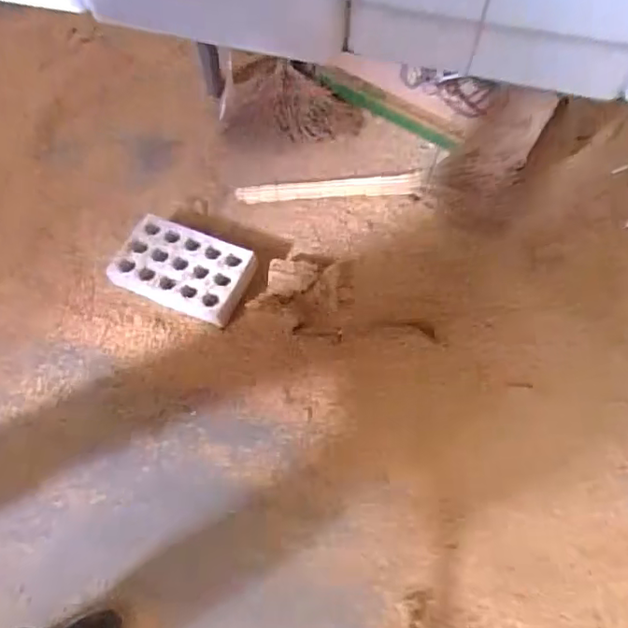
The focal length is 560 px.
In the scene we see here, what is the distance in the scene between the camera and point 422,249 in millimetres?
1289

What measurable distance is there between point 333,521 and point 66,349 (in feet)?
2.129

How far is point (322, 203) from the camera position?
1306mm

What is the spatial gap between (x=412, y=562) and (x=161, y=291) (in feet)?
2.336

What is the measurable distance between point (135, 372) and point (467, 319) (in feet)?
2.284

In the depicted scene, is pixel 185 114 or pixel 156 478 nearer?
pixel 156 478

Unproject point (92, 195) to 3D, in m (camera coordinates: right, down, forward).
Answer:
(-0.555, -0.298, 1.387)

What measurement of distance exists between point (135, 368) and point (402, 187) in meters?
0.715

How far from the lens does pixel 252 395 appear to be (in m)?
1.142

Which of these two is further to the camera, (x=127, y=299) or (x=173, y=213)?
(x=173, y=213)

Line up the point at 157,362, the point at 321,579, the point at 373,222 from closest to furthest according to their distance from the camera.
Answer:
the point at 321,579, the point at 157,362, the point at 373,222

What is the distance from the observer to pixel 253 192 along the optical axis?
130.7 centimetres

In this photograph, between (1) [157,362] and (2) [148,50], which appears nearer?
(1) [157,362]

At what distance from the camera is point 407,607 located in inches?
39.10

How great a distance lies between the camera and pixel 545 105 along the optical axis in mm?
1115

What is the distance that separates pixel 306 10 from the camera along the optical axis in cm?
43.7

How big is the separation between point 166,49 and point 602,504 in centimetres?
132.2

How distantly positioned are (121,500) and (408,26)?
0.961 meters

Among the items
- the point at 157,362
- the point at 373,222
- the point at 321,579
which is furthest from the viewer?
the point at 373,222

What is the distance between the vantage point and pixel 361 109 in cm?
140.8

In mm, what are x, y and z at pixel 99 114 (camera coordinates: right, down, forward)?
(-551, -513, 1409)

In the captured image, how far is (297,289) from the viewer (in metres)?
1.204

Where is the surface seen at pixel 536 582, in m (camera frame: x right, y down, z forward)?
(0.365, 0.439, 0.950)
